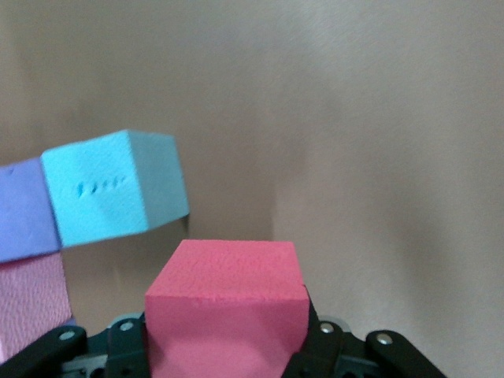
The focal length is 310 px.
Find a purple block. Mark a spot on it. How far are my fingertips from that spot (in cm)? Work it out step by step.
Where the fingertips would meet: pixel (235, 307), depth ≈ 16.4 cm
Purple block: pixel (23, 209), depth ≈ 18.9 cm
Ahead = object depth - fingertip depth = 18.9 - 16.4 = 2.5 cm
Right of the fingertips ≈ -13.4 cm
Down from the fingertips ≈ -5.1 cm
Distance = sqrt(ahead^2 + right^2 + down^2) = sqrt(2.5^2 + (-13.4)^2 + (-5.1)^2) = 14.6 cm
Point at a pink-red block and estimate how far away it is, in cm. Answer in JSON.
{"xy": [224, 287], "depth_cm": 11.3}
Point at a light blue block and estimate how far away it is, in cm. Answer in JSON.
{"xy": [114, 185], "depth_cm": 17.4}
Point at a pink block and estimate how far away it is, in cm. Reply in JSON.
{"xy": [31, 304], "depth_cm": 22.5}
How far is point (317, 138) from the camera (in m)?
0.209
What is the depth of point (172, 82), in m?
0.223
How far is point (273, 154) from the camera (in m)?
0.216
